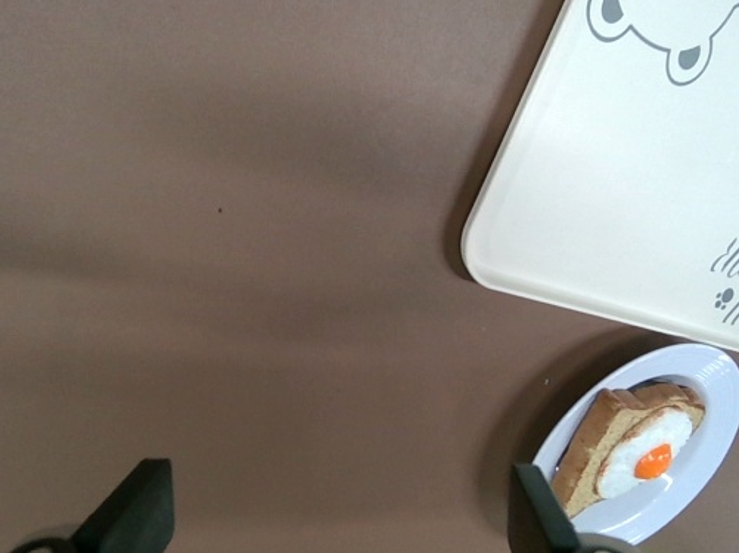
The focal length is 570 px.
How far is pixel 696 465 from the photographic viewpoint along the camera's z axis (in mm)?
494

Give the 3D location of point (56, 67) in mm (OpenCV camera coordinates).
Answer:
(-129, -86, 236)

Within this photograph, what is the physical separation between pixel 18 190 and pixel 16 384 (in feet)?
0.326

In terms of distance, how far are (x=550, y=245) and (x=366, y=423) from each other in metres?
0.167

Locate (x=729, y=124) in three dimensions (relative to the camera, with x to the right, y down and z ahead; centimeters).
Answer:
(24.1, -10.2, 37.7)

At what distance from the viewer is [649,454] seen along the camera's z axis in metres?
0.422

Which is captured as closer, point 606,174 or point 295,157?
point 295,157

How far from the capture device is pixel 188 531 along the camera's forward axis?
14.15 inches

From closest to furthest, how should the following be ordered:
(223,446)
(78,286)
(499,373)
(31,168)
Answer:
(31,168) → (78,286) → (223,446) → (499,373)

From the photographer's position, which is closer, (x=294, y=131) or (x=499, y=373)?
(x=294, y=131)

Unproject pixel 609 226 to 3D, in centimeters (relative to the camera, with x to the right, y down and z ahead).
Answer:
(16.0, -3.3, 37.7)

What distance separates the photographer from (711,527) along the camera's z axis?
0.613 meters

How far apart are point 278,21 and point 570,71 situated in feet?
0.543

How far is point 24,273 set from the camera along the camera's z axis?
26.4 centimetres

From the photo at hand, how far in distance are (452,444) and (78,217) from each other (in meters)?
0.286

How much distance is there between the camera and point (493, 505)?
18.08 inches

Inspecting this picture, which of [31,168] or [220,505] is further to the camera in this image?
[220,505]

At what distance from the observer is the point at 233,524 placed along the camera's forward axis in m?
0.370

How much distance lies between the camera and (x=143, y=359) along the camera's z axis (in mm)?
302

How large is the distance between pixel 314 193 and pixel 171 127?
0.076 meters

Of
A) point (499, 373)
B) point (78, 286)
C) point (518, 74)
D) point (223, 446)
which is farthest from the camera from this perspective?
point (499, 373)

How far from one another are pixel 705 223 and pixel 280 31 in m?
0.330

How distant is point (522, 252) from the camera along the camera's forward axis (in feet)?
1.183
